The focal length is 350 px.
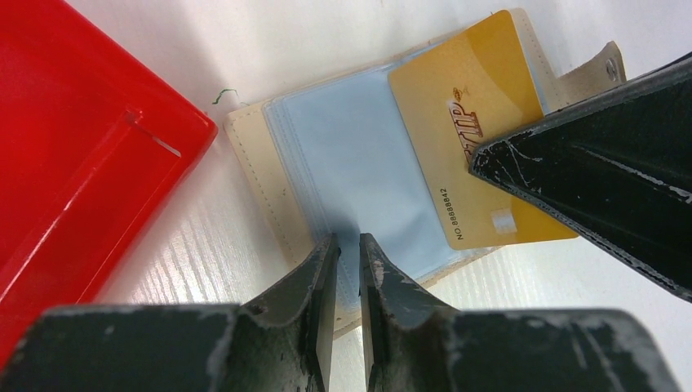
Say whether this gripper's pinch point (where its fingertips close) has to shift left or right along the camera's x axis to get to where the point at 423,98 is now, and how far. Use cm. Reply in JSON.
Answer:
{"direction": "right", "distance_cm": 3.3}

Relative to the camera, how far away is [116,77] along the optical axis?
0.09 m

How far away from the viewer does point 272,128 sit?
5.84 inches

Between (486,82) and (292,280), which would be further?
(486,82)

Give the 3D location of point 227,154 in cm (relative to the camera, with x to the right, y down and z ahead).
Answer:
(-5.2, -1.8, 14.8)

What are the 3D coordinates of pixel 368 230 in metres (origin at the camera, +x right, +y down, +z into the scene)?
(0.007, 0.015, 0.157)

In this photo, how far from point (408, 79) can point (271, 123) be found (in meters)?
0.06

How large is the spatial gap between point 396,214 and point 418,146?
32 mm

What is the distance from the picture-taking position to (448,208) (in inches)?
6.28

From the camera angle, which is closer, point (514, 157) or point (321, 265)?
point (321, 265)

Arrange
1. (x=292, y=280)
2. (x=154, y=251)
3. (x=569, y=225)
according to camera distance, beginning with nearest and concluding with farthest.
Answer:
(x=292, y=280) → (x=569, y=225) → (x=154, y=251)

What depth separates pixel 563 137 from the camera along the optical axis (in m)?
0.11

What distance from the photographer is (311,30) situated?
0.16 m

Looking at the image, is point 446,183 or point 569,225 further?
point 446,183

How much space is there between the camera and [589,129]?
0.11 metres

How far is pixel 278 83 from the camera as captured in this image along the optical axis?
0.15 m

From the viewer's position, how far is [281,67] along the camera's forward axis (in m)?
0.15

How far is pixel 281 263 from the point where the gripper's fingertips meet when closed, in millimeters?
30

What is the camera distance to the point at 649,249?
101 mm

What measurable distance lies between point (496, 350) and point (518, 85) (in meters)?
0.11

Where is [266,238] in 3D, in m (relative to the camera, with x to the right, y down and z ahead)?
(-0.036, 0.017, 0.150)

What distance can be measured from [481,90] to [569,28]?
101mm

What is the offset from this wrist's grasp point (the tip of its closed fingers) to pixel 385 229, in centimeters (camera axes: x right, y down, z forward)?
(1.7, -0.4, 0.9)

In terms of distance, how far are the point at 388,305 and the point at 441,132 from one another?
9.4cm

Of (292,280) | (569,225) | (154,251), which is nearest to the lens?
(292,280)

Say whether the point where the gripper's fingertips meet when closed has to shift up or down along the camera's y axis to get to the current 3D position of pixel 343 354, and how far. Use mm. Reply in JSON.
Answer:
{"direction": "down", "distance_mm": 51}

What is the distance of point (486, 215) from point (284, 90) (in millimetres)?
101
